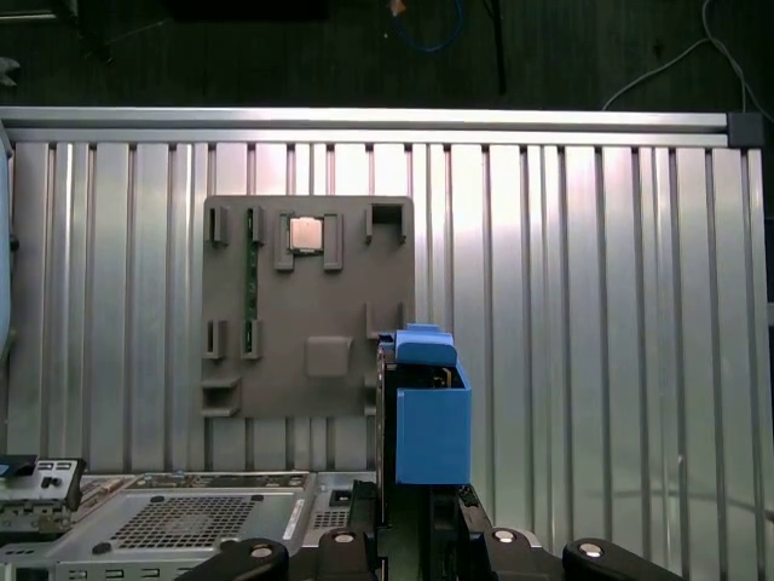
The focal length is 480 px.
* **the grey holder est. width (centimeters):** 20
